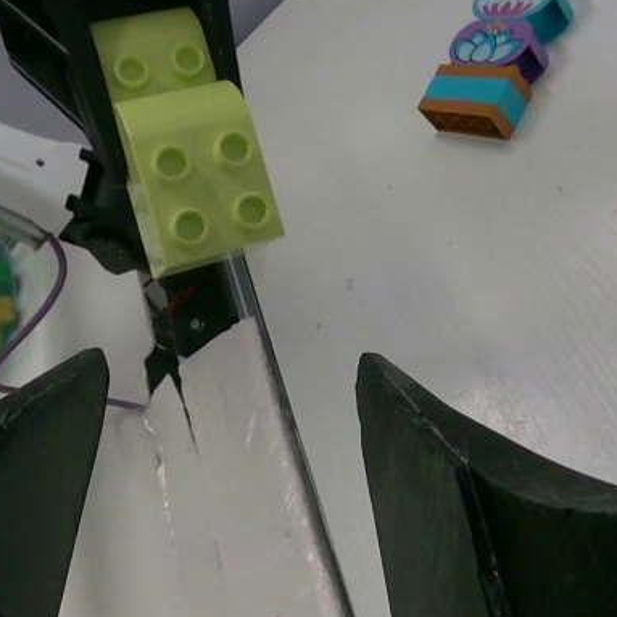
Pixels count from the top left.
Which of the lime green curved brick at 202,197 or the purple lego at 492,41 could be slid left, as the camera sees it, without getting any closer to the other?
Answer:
the lime green curved brick
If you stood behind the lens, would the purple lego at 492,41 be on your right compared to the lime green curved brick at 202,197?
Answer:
yes
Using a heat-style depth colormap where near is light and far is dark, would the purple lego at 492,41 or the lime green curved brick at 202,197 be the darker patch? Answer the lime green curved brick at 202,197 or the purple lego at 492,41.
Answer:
the purple lego
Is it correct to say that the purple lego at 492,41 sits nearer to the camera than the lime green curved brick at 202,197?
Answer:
no
